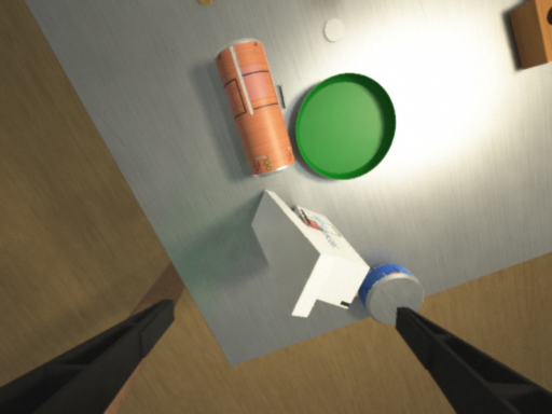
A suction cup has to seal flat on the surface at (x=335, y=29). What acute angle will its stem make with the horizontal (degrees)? 90
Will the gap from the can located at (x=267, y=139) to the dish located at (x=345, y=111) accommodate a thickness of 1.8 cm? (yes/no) no
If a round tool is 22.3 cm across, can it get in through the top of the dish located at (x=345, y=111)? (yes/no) no
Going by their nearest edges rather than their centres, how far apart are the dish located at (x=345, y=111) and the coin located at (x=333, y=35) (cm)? 4.0
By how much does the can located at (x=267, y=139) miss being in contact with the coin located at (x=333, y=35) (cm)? 7.8
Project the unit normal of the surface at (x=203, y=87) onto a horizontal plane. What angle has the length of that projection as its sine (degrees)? 0
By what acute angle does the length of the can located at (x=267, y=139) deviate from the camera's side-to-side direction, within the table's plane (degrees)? 73
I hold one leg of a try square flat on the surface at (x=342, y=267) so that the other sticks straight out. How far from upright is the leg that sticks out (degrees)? 0
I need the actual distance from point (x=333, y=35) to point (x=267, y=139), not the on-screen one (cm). 14.9
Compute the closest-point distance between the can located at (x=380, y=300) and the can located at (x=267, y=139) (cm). 19.9
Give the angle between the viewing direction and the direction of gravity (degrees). 15
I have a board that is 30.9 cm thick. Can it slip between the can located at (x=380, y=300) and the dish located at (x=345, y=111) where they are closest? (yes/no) no
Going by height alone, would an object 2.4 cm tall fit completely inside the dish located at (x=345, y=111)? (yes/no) no
